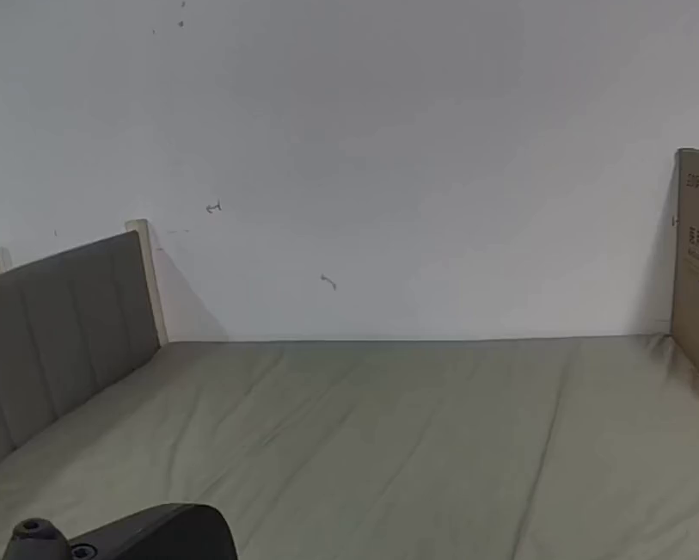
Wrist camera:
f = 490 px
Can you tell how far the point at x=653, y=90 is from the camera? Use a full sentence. Looking through the camera, the point at x=653, y=90 is about 37.9 inches away.
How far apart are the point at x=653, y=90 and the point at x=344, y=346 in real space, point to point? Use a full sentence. Between the point at x=653, y=90 and the point at x=344, y=346, the distance is 40.8 inches.
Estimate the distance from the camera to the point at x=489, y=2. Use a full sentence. From the viewpoint of this photo, the point at x=489, y=2 is 40.7 inches away.
